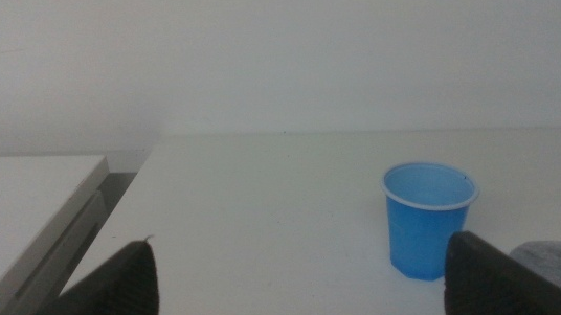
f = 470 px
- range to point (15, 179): 57.0 cm.
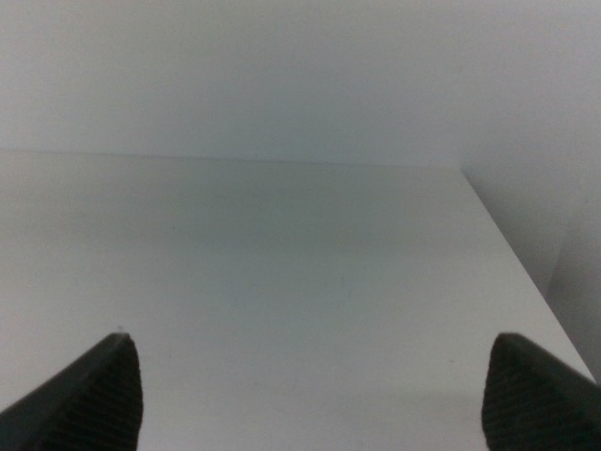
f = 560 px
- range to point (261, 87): 60.5 cm.
